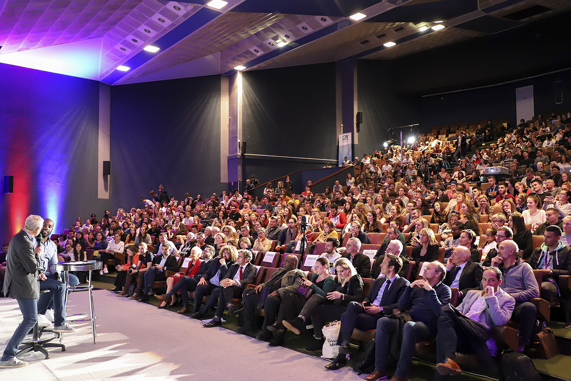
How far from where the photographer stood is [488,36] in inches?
616

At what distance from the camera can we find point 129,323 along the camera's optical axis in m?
5.68

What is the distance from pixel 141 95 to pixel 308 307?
13238mm

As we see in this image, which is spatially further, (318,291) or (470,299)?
(318,291)

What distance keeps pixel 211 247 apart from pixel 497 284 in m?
4.20

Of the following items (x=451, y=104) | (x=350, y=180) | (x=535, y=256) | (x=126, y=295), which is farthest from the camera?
(x=451, y=104)

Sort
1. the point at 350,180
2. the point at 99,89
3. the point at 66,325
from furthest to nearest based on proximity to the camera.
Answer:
the point at 99,89, the point at 350,180, the point at 66,325

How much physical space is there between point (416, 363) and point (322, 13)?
941 centimetres

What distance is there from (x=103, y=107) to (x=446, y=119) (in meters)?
13.2

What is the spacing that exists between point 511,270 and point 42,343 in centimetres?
435

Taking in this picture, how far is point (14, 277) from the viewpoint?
3.89 m

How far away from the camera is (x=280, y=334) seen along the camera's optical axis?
451 centimetres

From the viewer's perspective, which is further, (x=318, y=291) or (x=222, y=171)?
(x=222, y=171)

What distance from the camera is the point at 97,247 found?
423 inches

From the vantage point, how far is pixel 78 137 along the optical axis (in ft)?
47.7

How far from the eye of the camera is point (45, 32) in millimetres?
11425

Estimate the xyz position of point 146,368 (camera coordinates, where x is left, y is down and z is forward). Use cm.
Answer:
(121, 154, 385)

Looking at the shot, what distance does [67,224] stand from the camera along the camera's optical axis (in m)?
13.9

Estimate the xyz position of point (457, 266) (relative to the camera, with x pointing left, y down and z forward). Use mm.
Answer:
(-1619, 716, 4098)

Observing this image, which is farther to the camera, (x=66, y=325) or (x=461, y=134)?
(x=461, y=134)

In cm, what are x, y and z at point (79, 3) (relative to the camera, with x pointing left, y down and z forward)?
(459, -414, 1018)

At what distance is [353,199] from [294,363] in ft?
17.6

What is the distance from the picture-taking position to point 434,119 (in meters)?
18.8
